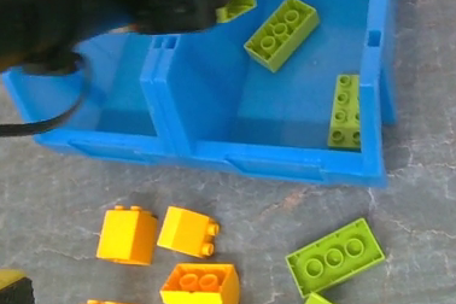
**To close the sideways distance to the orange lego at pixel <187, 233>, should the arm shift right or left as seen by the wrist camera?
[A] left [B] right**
[A]

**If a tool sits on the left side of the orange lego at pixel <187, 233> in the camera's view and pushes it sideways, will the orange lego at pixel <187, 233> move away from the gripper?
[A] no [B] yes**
[A]

